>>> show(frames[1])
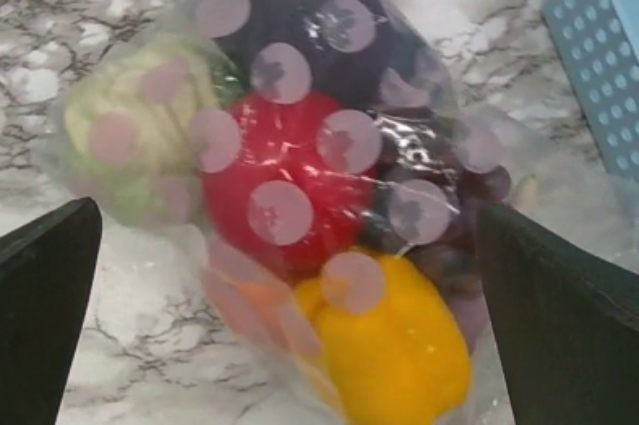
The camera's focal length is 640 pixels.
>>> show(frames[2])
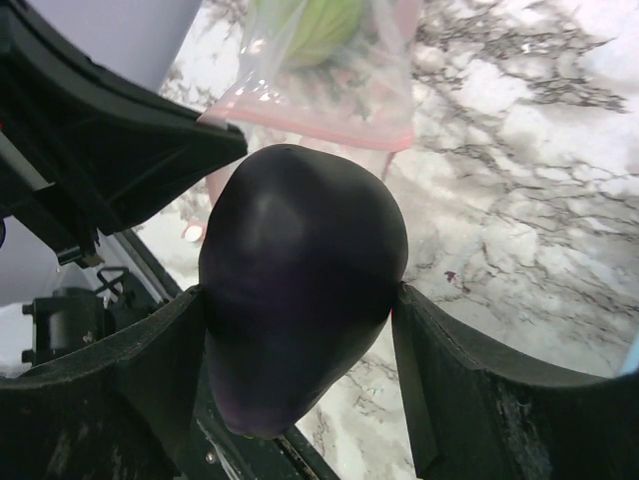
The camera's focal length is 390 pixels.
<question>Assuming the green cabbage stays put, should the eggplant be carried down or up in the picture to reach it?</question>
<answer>Up.</answer>
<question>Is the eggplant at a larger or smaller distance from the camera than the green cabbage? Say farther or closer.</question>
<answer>Closer.</answer>
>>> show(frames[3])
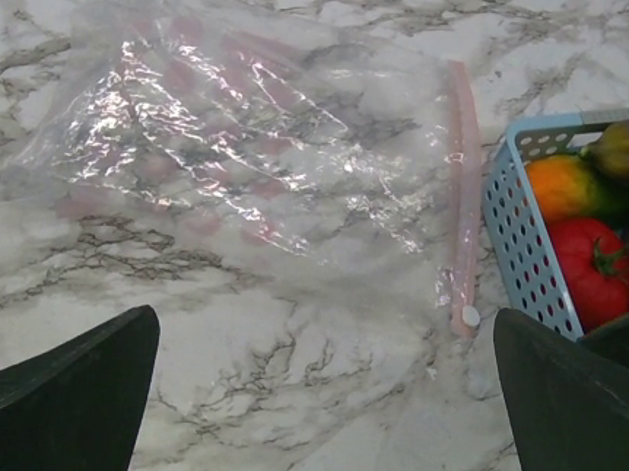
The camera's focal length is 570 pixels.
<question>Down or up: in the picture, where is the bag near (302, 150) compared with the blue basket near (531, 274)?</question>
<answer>Up.</answer>
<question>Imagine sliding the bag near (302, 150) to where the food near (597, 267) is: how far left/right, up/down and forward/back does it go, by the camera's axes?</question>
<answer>Right: 8 inches / down: 4 inches / back: 3 inches.</answer>
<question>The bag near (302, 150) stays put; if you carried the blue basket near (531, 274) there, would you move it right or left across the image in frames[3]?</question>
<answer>Left.</answer>
